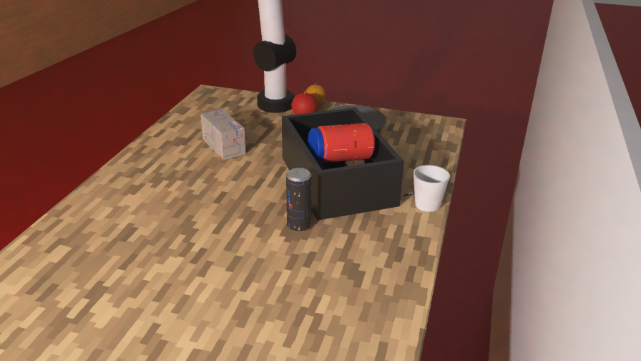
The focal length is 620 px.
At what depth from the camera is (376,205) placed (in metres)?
1.402

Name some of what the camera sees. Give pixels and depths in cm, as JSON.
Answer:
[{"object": "can", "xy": [298, 199], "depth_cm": 128.3}, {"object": "box", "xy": [223, 134], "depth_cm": 156.3}, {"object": "cup", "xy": [430, 191], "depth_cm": 136.9}, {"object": "jar", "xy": [341, 142], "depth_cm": 140.0}]

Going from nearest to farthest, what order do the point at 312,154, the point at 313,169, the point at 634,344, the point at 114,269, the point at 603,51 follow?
the point at 634,344
the point at 603,51
the point at 114,269
the point at 313,169
the point at 312,154

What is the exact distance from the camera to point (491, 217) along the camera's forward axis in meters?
2.513

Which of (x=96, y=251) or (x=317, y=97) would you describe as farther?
(x=317, y=97)

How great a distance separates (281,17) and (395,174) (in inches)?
25.58

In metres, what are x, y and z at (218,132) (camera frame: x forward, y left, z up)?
(1.574, 0.260, 0.123)

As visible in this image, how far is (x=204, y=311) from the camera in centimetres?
111.4

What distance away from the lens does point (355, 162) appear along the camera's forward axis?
1472mm

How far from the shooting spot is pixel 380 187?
137.8 cm

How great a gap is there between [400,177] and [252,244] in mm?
365

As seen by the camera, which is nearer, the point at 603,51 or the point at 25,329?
the point at 603,51

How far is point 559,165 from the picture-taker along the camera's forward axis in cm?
105.1

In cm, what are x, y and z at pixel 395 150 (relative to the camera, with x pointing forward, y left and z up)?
(166.2, -20.4, 8.2)

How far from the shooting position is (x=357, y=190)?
136.3cm

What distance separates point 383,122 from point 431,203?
0.441 m

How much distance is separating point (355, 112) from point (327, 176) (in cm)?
31.8

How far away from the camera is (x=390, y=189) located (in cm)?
139.1
